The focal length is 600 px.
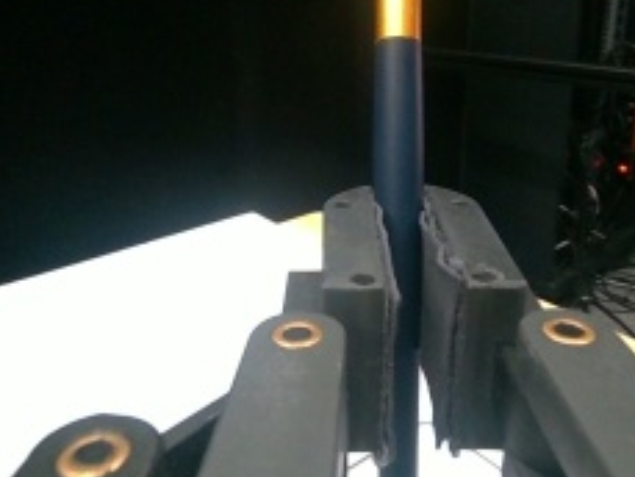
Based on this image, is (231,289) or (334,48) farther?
(334,48)

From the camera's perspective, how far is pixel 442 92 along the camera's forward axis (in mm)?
1450

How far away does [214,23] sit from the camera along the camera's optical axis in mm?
1223

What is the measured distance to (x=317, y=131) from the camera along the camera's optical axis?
1.459 meters

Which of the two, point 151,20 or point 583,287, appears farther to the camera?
point 583,287

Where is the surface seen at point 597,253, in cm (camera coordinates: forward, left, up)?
(182.5, -86.5, -4.7)

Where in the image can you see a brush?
(397,120)

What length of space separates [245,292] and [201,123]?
823 mm

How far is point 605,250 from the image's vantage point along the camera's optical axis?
72.78 inches

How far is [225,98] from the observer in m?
1.281

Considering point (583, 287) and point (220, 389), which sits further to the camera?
point (583, 287)

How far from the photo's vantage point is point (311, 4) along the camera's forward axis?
1.355 m

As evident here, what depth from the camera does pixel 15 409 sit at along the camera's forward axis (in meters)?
0.384

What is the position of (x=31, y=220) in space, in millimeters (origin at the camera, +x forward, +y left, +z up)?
(1097, 509, 34)

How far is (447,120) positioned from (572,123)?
46.4 centimetres

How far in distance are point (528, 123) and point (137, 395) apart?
1348mm

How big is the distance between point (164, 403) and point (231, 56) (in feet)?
3.319

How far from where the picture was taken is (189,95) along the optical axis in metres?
1.227
